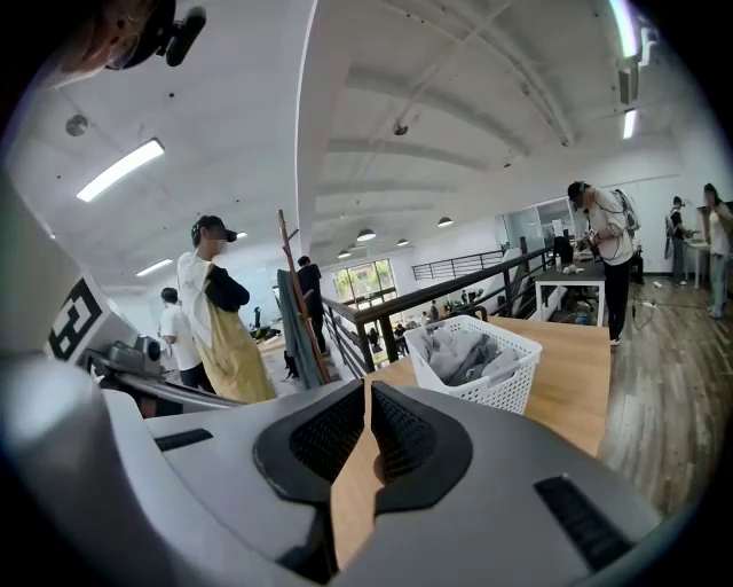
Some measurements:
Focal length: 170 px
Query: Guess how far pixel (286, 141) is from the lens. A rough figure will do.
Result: Measured from the camera, pixel (286, 141) is 82 inches away.
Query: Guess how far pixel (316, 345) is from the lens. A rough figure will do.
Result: Measured from the camera, pixel (316, 345) is 42 inches away.
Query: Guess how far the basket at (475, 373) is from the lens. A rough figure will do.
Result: Measured from the camera, the basket at (475, 373) is 13 inches away.
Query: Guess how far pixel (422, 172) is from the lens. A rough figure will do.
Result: Measured from the camera, pixel (422, 172) is 159 inches away.
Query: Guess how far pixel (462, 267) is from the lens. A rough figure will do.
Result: Measured from the camera, pixel (462, 267) is 243 inches away.
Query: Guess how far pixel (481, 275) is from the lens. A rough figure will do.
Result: Measured from the camera, pixel (481, 275) is 49 inches away.
